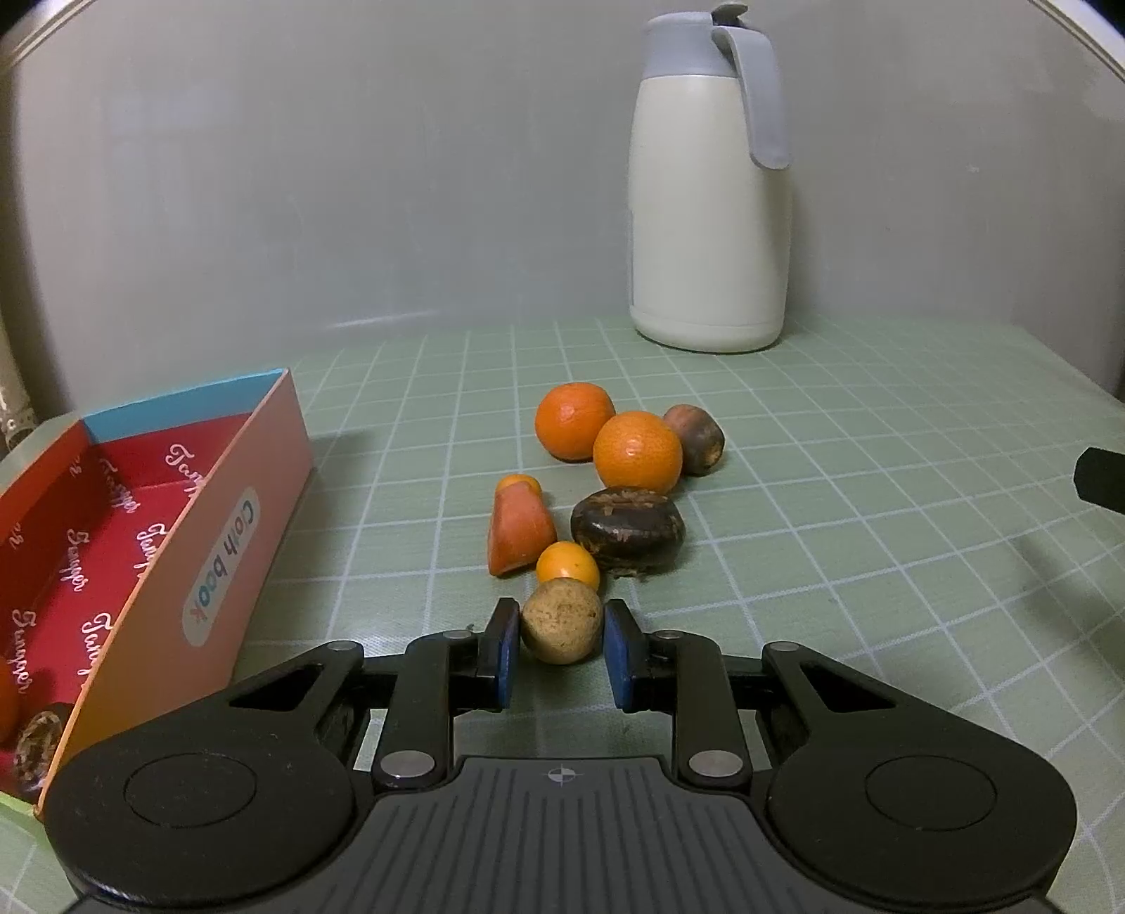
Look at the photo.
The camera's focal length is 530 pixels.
what sideways direction should the colourful box @ [146, 525] move in to be centred in the image horizontally? Right
hey, quick one: if someone slid the tan round fruit @ [560, 616] over to the colourful box @ [146, 525], would it be getting closer to the camera or farther from it? Farther
Imagine someone sliding the dark wrinkled fruit @ [631, 531] over to the colourful box @ [146, 525]. Right or left, in the image? Left
Someone wants to drag the colourful box @ [146, 525] to the tan round fruit @ [560, 616]. Do they drag it right or left in the picture? Right
Is the dark wrinkled fruit @ [631, 531] too wide for fingers limited to a 8 centimetres opening? Write 1 for yes and 0 for no. 0
